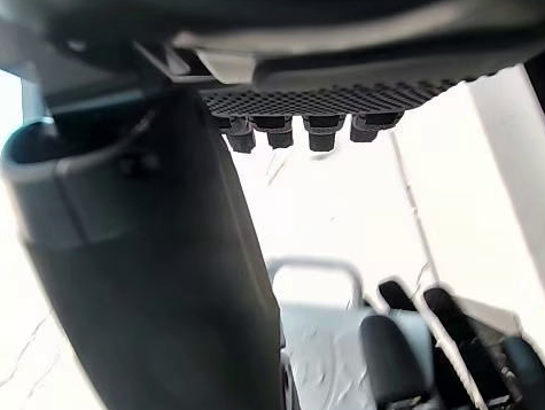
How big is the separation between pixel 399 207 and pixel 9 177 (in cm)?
78.8

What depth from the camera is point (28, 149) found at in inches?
1.90

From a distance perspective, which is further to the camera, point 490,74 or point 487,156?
point 487,156

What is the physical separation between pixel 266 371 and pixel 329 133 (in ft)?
0.26

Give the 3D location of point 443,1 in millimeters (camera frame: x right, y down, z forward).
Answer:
(22, -26, 44)

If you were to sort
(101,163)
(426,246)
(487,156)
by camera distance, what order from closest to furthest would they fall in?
(101,163)
(487,156)
(426,246)

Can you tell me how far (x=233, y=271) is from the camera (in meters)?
0.06

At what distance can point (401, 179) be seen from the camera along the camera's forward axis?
0.78m

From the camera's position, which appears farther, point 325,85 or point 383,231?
point 383,231

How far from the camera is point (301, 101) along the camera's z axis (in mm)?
81

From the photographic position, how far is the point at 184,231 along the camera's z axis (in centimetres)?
5.4

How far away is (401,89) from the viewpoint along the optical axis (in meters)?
0.07

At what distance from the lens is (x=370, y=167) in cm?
80.9

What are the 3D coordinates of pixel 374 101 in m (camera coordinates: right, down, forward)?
(0.024, -0.024, 0.081)

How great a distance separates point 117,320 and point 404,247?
2.513 feet

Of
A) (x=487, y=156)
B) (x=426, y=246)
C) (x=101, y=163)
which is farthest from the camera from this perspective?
(x=426, y=246)

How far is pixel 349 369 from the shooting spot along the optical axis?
0.500 ft

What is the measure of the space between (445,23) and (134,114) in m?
0.04

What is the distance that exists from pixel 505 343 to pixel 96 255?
7.82 inches

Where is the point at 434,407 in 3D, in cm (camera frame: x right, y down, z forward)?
(5.7, 7.1, 11.6)

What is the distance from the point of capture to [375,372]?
0.12 metres

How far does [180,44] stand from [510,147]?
0.25m
